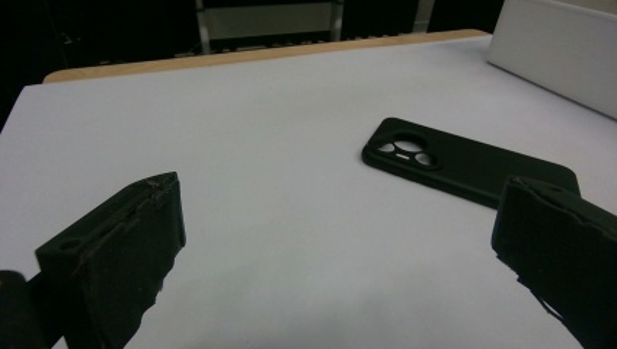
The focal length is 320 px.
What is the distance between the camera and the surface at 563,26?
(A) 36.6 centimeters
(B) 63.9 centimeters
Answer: A
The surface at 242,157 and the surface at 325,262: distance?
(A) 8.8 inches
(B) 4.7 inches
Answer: B
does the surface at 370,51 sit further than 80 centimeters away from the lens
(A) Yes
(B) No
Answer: B
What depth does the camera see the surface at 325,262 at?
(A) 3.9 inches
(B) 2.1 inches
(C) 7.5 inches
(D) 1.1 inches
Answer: C
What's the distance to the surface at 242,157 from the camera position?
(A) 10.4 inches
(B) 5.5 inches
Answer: A
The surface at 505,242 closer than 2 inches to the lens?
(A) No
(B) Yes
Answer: A
